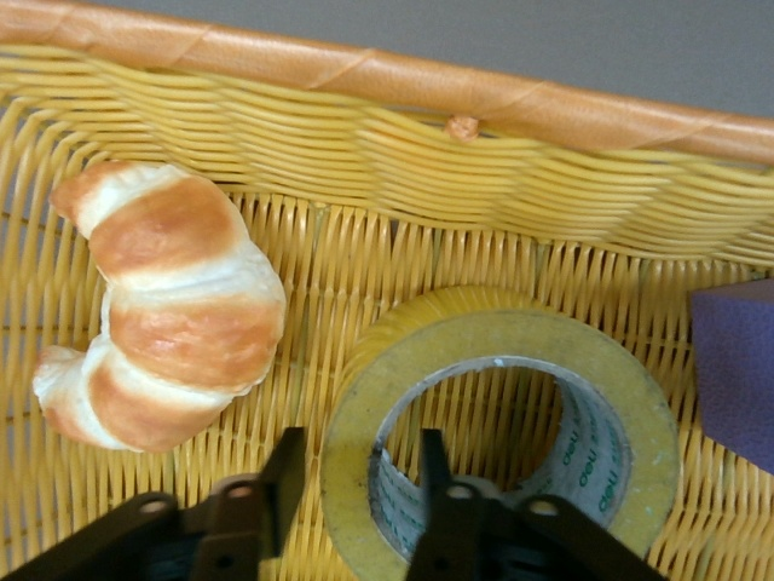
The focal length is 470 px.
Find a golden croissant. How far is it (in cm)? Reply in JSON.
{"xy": [162, 301], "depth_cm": 13.8}
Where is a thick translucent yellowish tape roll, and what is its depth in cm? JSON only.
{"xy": [502, 419], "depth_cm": 19.7}
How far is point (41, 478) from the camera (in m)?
0.176
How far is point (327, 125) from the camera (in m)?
0.134
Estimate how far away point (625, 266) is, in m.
0.186
